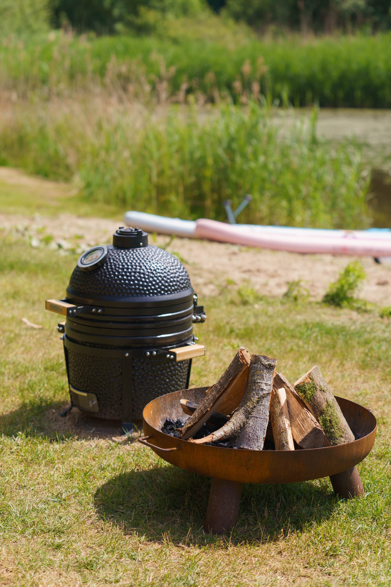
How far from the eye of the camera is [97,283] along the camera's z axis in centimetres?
313

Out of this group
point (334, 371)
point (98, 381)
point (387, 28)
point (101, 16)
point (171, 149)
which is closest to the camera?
point (98, 381)

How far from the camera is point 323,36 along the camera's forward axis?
22.3 metres

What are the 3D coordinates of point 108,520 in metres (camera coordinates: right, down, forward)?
(-0.35, 0.91, 2.48)

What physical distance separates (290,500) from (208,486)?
36 cm

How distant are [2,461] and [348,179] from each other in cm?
756

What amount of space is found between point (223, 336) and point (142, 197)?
5.56m

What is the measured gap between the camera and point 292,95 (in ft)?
61.9

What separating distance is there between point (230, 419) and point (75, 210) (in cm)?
775

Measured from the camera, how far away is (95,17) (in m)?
44.8

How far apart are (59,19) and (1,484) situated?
46.7 m

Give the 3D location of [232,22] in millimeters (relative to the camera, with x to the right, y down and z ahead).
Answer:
(2051, -15198, 34719)

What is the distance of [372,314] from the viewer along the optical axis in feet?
18.5

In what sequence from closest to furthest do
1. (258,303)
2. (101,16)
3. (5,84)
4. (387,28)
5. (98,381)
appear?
(98,381), (258,303), (5,84), (387,28), (101,16)

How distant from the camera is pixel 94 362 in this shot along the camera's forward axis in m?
3.18

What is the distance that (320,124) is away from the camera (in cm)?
1608

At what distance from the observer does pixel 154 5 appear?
44.2 metres

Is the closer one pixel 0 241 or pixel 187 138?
pixel 0 241

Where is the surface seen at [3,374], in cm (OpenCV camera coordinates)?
(-121, 51, 390)

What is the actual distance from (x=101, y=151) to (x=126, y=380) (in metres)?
7.83

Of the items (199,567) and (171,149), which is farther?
(171,149)

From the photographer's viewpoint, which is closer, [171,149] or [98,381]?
[98,381]

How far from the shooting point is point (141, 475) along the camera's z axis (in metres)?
2.83
